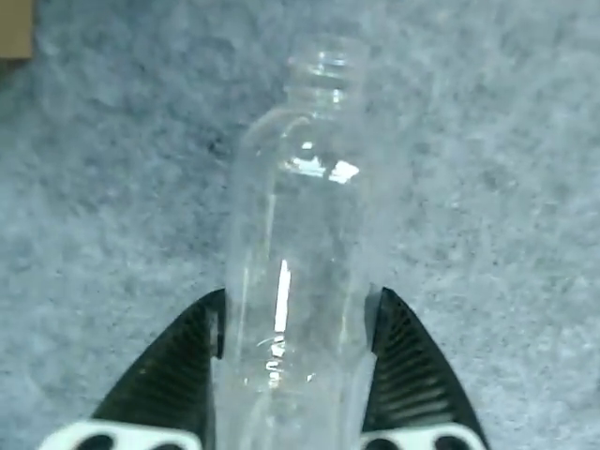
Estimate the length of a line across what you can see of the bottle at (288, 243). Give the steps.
Real size ≈ 3.8 cm
Opposite edges: (230, 239), (355, 248)
Size in pixels = √((355 − 230)² + (248 − 239)²) = 125 px
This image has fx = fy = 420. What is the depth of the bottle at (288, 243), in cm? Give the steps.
Distance from the camera = focal length × real size / size in pixels = 420 × 3.8 / 125 = 12.8 cm
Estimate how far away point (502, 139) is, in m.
0.119
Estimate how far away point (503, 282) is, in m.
0.136
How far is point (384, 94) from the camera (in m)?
0.114
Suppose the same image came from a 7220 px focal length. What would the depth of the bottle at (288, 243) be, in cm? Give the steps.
Distance from the camera = focal length × real size / size in pixels = 7220 × 3.8 / 125 = 219.5 cm
